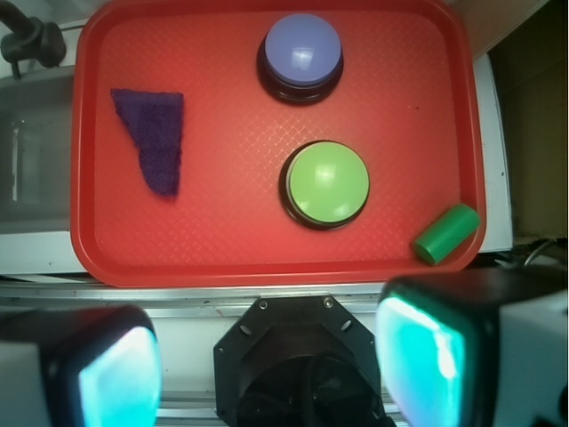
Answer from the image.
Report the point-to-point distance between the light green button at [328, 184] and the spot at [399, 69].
Roughly 159 mm.

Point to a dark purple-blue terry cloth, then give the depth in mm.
[153, 135], 285 mm

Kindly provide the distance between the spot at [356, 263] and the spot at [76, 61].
Roughly 351 mm.

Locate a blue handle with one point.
I can't answer that: there isn't a blue handle in the photo.

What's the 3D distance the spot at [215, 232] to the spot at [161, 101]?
Roughly 140 mm.

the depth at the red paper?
I don't see a red paper.

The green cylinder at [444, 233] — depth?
Roughly 278 mm.

